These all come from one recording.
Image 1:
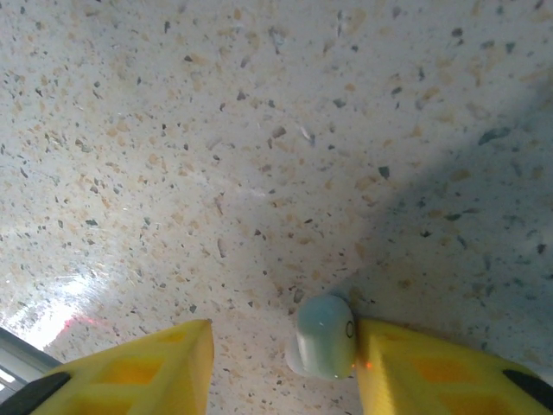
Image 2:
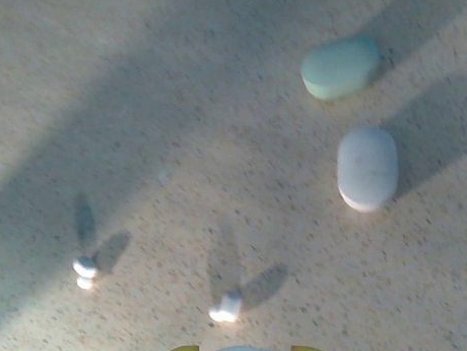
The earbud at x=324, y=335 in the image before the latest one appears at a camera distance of 83 mm.
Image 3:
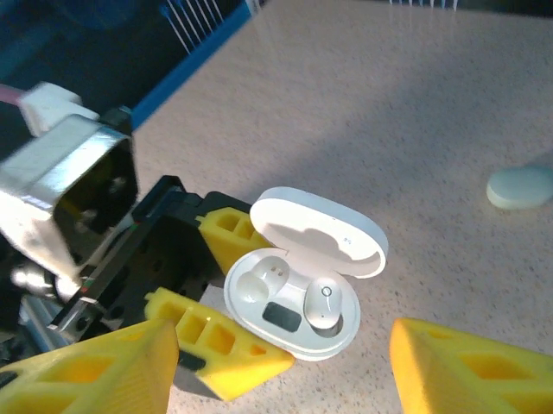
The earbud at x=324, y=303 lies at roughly 138 mm from the camera.
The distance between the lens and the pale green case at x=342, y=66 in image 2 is 304 mm.
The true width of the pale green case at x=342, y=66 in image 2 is 59 mm.
